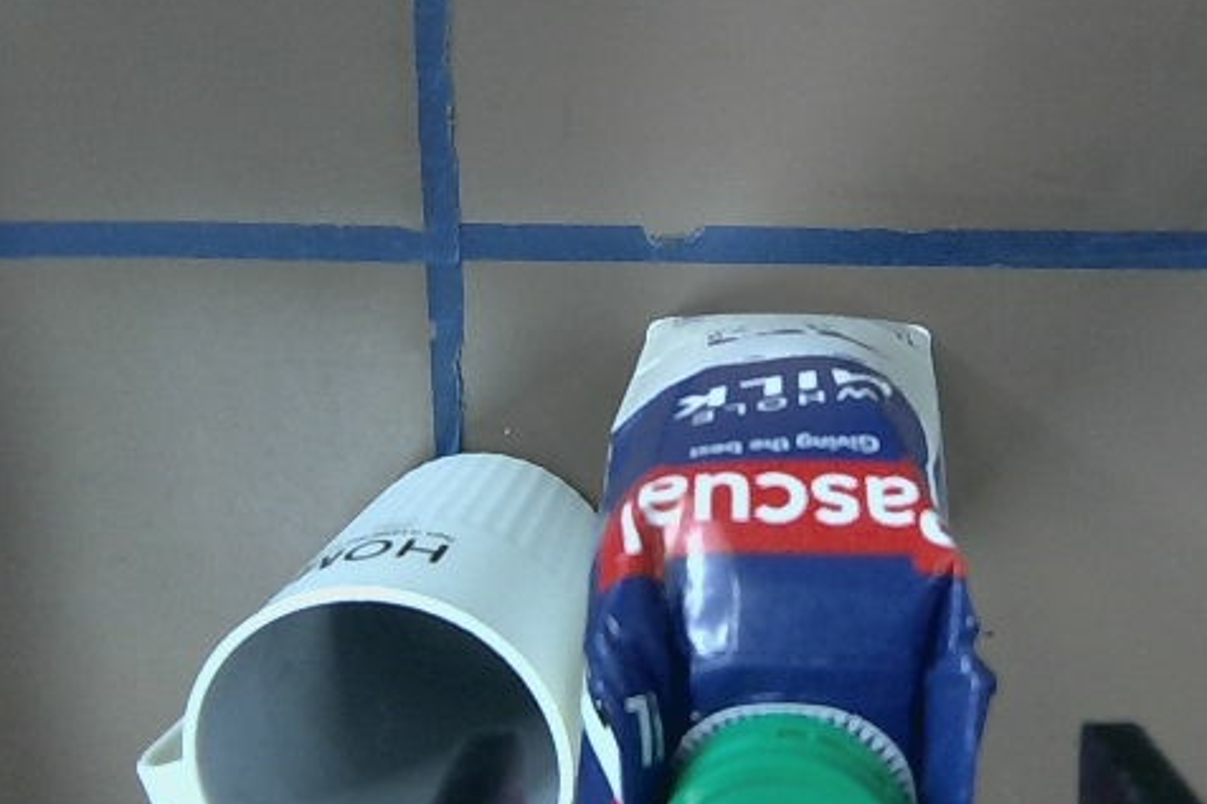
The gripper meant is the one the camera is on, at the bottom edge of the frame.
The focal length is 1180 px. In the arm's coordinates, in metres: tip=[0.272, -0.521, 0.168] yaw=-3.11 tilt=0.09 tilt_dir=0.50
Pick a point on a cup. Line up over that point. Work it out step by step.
Cup: at (437, 642)
Where the gripper would land: (796, 774)
Gap right in the image ~ -0.105 m
Gap up in the image ~ -0.051 m, ignoring height (the point only appears above the landing spot because of the viewpoint)
Image right, in the arm's axes = (cos(yaw), sin(yaw)) = (cos(-3.11), sin(-3.11)) = (-1.000, -0.032)
Image up, in the arm's axes = (-sin(yaw), cos(yaw)) = (0.032, -1.000)
Move = gap right * image right + gap up * image up = -0.105 * (-1.000, -0.032) + (-0.051) * (0.032, -1.000) = (0.103, 0.054) m
Target = tip + move = (0.272, -0.521) + (0.103, 0.054) = (0.375, -0.467) m
Distance to move = sqrt(0.103**2 + 0.054**2) = 0.116 m
Lined up already (within 0.02 m)? 0.116 >= 0.02, so no
